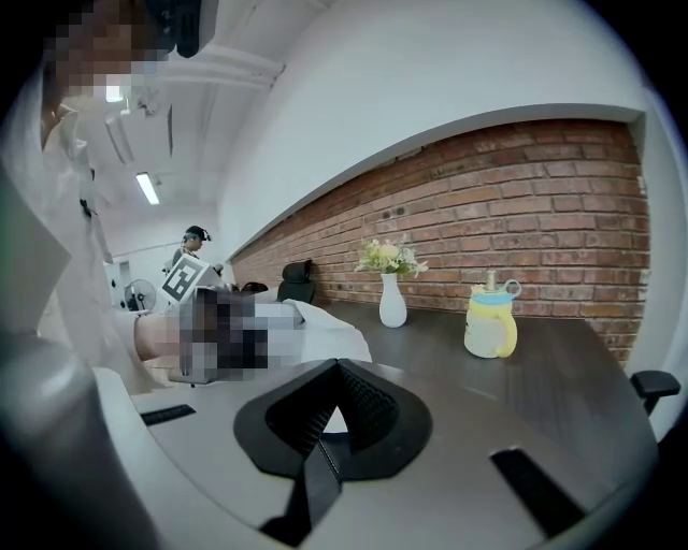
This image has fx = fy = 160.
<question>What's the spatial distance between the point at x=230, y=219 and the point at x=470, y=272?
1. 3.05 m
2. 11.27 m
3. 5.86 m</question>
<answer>1</answer>
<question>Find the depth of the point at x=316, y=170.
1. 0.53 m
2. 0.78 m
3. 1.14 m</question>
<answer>2</answer>
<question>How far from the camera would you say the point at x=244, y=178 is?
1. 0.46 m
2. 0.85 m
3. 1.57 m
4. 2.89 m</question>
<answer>3</answer>
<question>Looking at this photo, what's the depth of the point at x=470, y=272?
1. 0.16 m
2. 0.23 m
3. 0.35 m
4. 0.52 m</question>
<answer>4</answer>
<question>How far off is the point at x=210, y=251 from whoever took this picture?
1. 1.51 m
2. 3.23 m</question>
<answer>2</answer>
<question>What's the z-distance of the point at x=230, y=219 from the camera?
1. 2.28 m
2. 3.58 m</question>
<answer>1</answer>
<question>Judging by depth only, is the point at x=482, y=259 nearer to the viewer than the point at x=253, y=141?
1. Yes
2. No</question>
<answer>1</answer>
